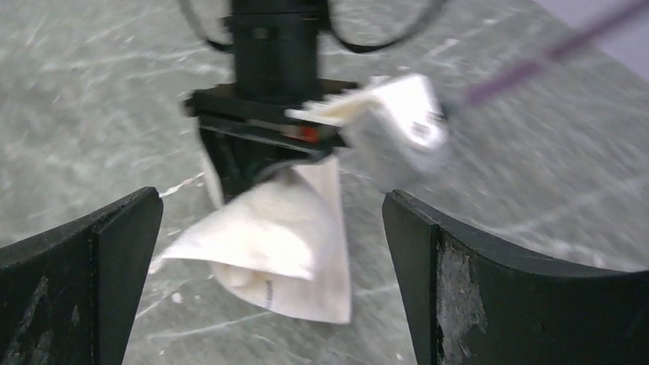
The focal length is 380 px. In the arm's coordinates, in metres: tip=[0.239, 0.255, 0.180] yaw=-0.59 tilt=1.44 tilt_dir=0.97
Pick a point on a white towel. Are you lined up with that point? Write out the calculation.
White towel: at (269, 242)
Going straight down, the gripper lands at: (263, 265)
Gap right in the image ≈ 0.003 m
Gap up in the image ≈ 0.013 m
Image right, in the arm's axes = (cos(yaw), sin(yaw)) = (cos(-0.59), sin(-0.59)) = (0.831, -0.556)
Image up, in the arm's axes = (-sin(yaw), cos(yaw)) = (0.556, 0.831)
Move = gap right × image right + gap up × image up = 0.003 × (0.831, -0.556) + 0.013 × (0.556, 0.831) = (0.010, 0.009) m
New position = tip + move = (0.239, 0.255) + (0.010, 0.009) = (0.249, 0.264) m
Distance to move = √(0.010² + 0.009²) = 0.013 m
Lined up (within 0.02 m)? 0.013 < 0.02, so yes
